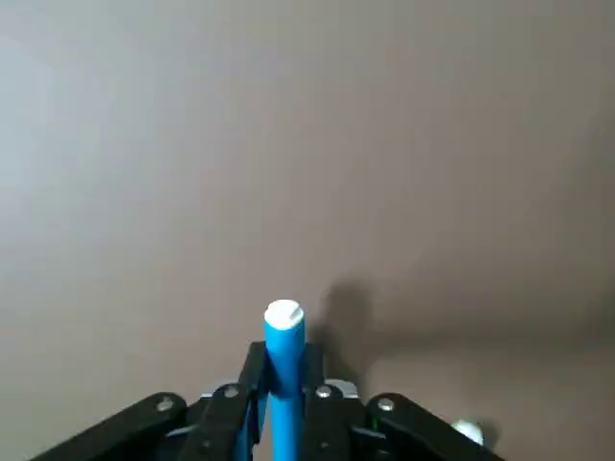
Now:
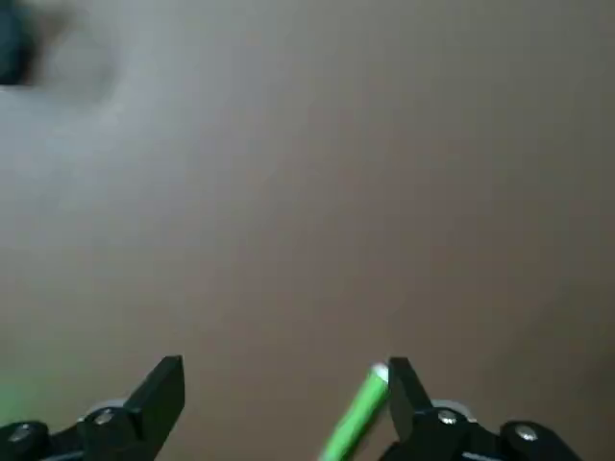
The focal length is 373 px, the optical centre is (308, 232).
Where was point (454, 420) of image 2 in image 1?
on the gripper
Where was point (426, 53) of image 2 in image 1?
out of view
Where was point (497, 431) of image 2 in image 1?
on the gripper
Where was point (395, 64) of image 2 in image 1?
out of view
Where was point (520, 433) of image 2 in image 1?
on the gripper
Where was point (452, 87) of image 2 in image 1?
out of view
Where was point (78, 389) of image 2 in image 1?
out of view
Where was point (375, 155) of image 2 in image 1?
[353, 35]
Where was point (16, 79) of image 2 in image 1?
out of view
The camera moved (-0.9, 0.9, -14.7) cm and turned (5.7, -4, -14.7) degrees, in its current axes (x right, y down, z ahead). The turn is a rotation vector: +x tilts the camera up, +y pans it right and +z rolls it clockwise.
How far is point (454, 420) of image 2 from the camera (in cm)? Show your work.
Match in image 1: it moves with the camera, so can't triangulate
Depth by eye ≈ 9.4 cm
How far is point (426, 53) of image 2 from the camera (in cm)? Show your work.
Match in image 1: out of view, so can't triangulate
Depth by eye ≈ 26.5 cm
